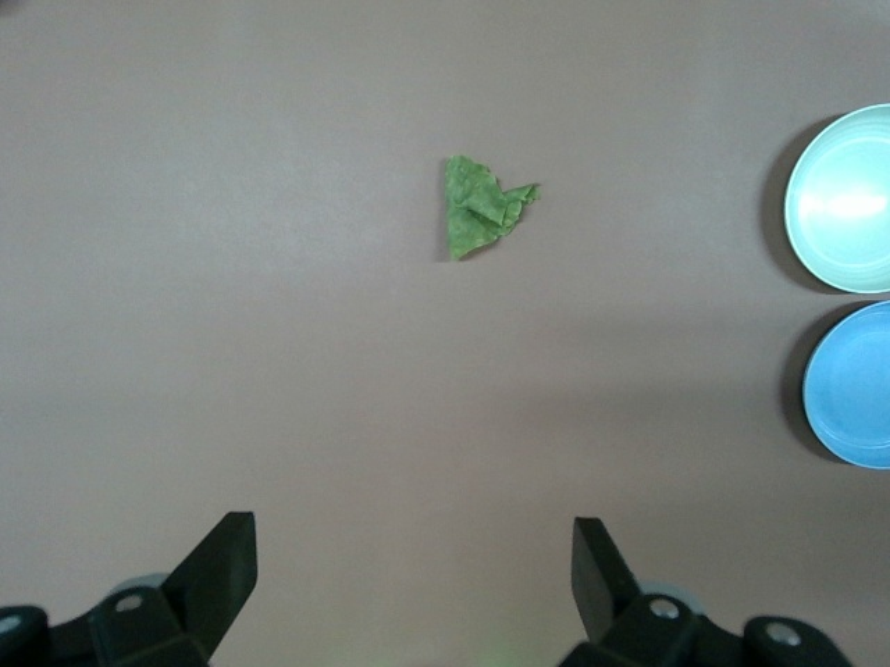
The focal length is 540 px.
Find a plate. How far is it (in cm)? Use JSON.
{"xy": [839, 186], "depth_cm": 59.0}
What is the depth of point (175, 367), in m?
0.64
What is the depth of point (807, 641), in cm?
9.3
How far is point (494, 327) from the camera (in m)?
0.63
